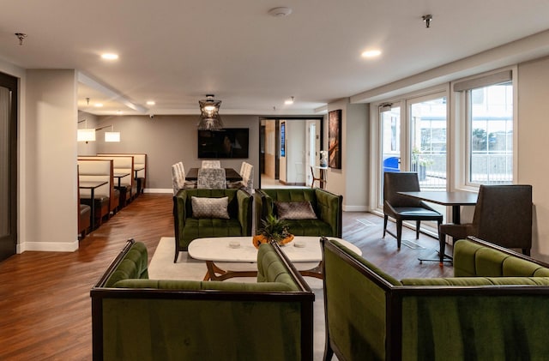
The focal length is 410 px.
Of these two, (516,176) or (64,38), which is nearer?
(64,38)

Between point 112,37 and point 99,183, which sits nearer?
point 112,37

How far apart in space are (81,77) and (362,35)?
359cm

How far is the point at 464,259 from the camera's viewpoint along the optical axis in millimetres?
2199

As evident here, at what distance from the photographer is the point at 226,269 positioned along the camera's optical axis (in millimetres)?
4051

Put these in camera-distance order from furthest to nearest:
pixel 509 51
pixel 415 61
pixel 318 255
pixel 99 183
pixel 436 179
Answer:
pixel 99 183
pixel 436 179
pixel 415 61
pixel 509 51
pixel 318 255

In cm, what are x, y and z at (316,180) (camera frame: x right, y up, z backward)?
(112, 0, -1113)

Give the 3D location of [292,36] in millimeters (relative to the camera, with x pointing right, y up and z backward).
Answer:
(153, 1258, -3602)

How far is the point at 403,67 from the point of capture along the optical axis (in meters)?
4.99

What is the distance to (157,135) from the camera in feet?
37.2

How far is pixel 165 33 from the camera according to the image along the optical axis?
3512mm

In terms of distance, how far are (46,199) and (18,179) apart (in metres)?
0.38

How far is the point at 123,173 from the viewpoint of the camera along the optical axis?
9883 millimetres

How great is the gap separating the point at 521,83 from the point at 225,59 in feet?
10.2

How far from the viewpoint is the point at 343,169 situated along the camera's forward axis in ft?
26.7

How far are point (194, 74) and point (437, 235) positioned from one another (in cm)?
402

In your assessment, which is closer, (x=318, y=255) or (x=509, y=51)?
(x=318, y=255)

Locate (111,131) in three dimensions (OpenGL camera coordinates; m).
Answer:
(-4.43, 1.33, -11.26)

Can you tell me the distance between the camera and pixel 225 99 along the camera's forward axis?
8.18 metres

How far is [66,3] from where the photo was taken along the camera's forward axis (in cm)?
278

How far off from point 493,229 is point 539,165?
2.77 feet

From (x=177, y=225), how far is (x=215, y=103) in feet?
11.8

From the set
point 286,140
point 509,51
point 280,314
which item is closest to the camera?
point 280,314
